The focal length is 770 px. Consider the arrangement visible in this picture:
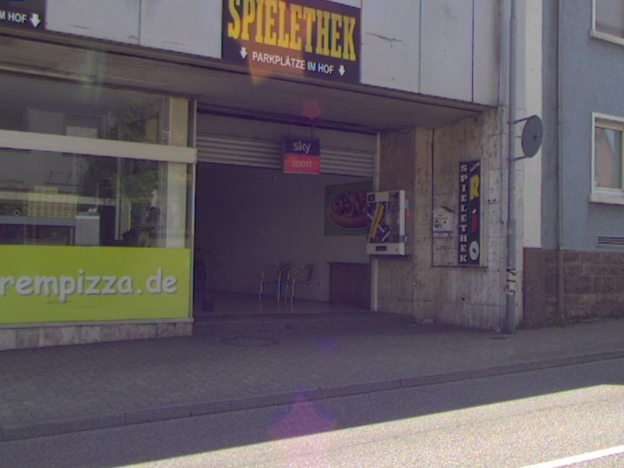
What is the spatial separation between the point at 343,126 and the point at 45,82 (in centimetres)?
509

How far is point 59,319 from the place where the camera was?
9525 millimetres

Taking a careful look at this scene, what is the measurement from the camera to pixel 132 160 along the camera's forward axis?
12.0 m

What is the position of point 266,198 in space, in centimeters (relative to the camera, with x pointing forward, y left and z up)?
(1760, 104, 78)

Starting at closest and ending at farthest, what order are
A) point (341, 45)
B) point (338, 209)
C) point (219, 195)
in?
point (341, 45), point (338, 209), point (219, 195)

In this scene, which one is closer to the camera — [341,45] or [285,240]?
[341,45]

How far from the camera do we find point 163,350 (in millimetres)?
9029

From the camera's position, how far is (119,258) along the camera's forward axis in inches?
392

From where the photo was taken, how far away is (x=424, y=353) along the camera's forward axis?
9285 millimetres

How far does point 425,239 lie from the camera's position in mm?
12796

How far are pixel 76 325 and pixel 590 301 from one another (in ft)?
27.5

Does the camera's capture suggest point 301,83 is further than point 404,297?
No

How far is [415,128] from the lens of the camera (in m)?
12.7

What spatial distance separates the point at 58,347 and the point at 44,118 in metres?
5.07

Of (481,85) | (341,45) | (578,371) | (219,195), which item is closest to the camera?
(578,371)

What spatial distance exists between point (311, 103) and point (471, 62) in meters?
2.49

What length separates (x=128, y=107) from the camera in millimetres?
11734

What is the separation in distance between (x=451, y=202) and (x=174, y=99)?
480 centimetres

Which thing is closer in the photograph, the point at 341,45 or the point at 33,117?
the point at 341,45

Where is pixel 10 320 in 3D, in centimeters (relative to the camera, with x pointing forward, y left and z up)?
(922, 361, -99)

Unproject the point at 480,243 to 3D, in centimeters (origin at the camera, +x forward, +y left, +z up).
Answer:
(1186, -261, -13)

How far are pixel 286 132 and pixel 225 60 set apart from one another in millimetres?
2598

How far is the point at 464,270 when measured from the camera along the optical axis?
1219cm
